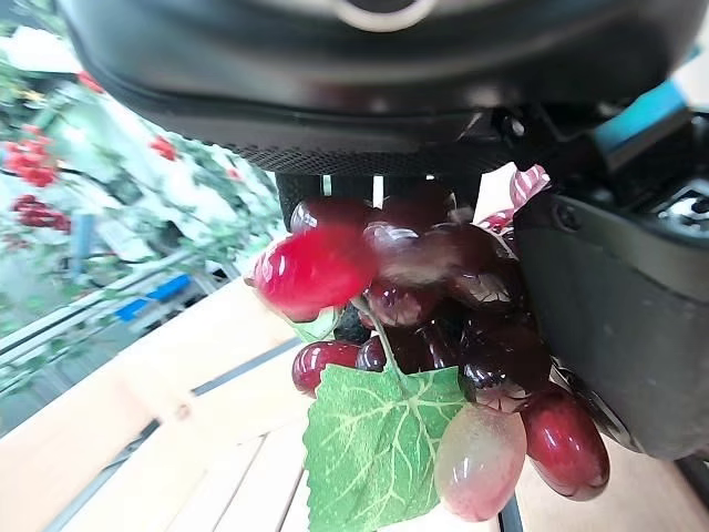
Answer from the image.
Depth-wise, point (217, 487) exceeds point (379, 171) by 234 mm.
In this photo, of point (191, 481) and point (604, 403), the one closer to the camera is point (604, 403).
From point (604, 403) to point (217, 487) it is 343 mm.
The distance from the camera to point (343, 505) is 95 mm.
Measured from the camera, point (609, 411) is 83 mm away.
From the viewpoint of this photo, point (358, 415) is 98 mm away.
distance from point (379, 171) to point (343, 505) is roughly 90 mm
